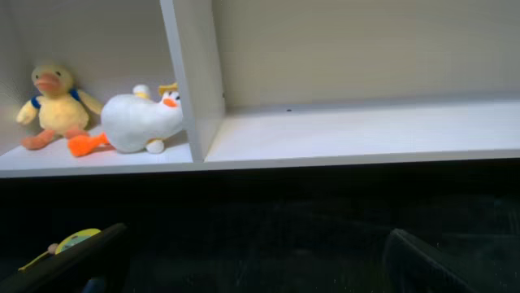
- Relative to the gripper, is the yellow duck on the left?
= Yes.
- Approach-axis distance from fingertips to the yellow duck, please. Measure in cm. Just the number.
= 30.2
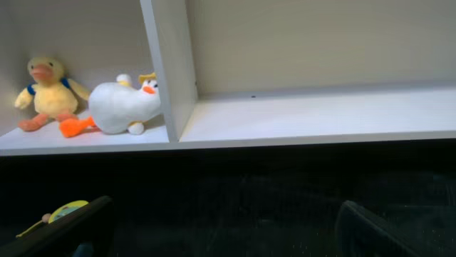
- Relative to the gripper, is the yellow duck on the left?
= Yes.
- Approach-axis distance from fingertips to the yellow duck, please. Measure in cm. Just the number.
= 30.3
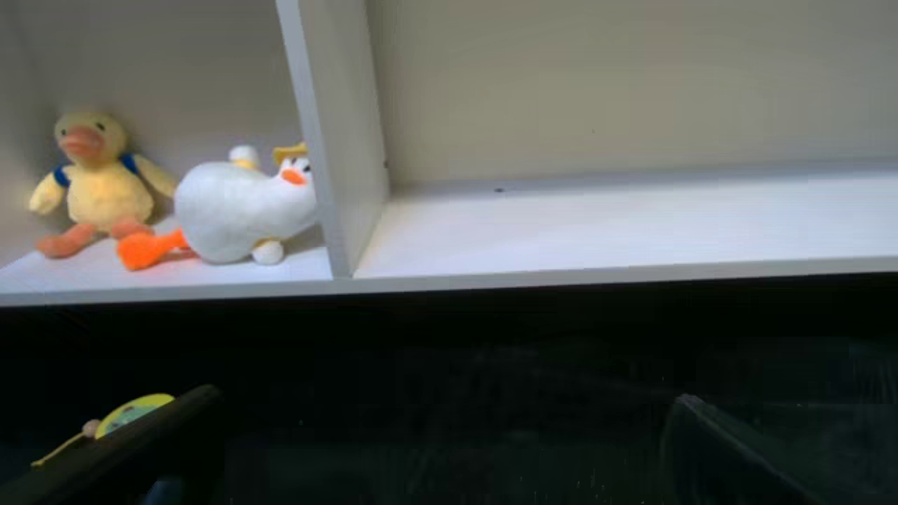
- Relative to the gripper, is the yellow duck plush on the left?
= Yes.
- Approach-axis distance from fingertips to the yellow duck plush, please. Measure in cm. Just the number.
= 30.2
